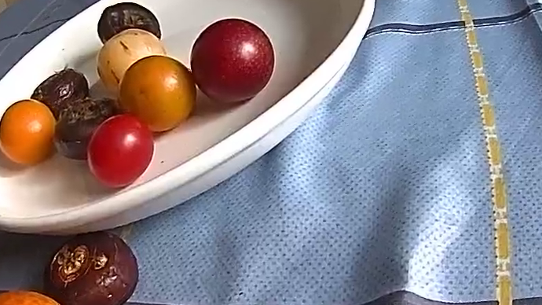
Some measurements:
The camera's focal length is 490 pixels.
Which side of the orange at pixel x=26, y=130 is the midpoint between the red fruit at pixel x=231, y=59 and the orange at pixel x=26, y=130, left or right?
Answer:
right
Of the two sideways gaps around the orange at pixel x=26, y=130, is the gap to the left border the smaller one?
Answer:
yes
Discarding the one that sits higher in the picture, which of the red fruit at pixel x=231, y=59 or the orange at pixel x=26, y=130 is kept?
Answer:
the orange
